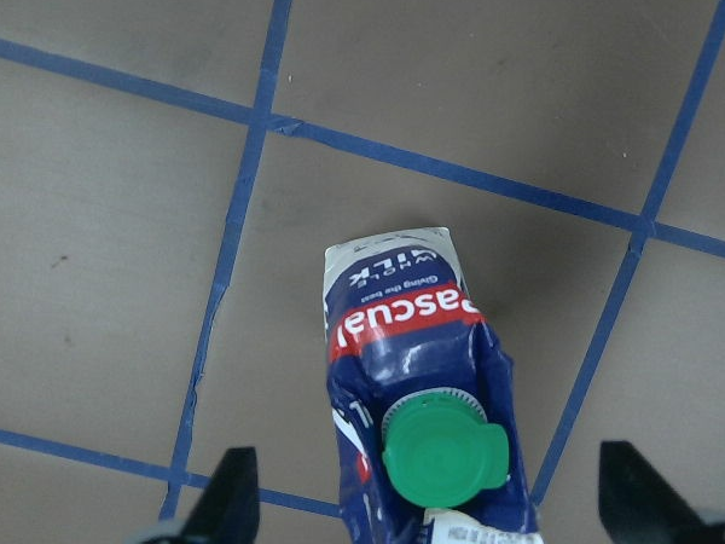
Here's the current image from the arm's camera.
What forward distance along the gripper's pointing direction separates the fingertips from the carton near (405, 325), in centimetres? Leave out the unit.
1.5
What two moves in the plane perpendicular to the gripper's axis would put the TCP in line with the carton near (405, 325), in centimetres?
0.5 to the left / 3.5 up
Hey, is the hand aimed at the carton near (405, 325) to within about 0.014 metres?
No
